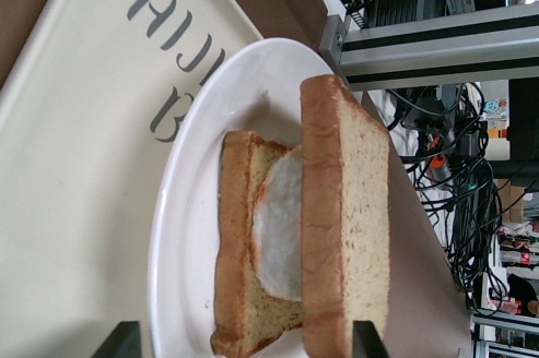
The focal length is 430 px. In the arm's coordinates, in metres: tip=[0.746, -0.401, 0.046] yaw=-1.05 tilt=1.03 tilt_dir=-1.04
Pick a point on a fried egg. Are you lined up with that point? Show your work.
Fried egg: at (279, 226)
Where the gripper would land if lowered vertically: (181, 317)
Gap right in the image ≈ 0.054 m
Gap up in the image ≈ 0.031 m
Image right, in the arm's axes = (cos(yaw), sin(yaw)) = (cos(-1.05), sin(-1.05)) = (0.498, -0.867)
Image up, in the arm's axes = (-sin(yaw), cos(yaw)) = (0.867, 0.498)
Move = gap right × image right + gap up × image up = 0.054 × (0.498, -0.867) + 0.031 × (0.867, 0.498) = (0.054, -0.031) m
Goal = tip + move = (0.746, -0.401) + (0.054, -0.031) = (0.800, -0.432) m
Distance to move = √(0.054² + (-0.031)²) = 0.062 m
Lined up (within 0.02 m)? 0.062 ≥ 0.02, so no
